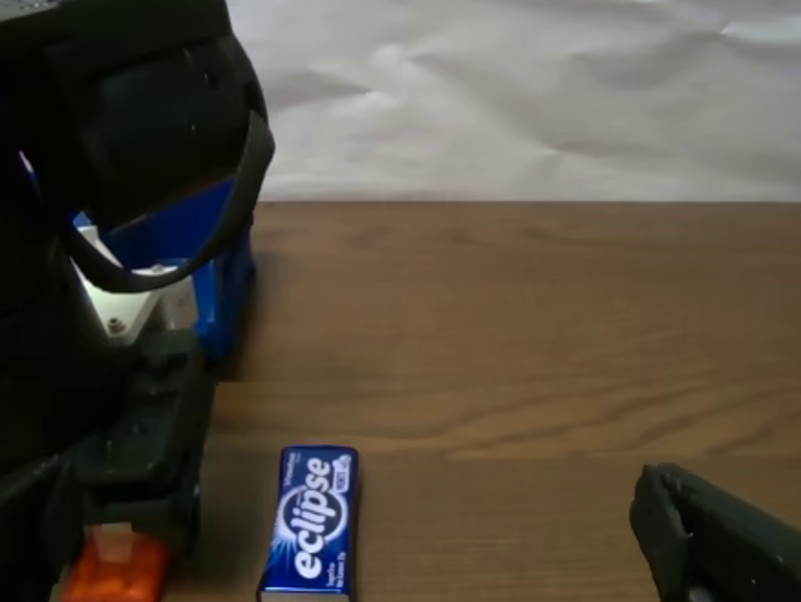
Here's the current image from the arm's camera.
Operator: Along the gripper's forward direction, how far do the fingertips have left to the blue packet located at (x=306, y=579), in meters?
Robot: Around 0.080m to go.
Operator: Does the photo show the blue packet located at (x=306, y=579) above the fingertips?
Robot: No.
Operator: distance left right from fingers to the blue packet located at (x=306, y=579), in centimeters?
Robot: 2.4cm left, approximately.
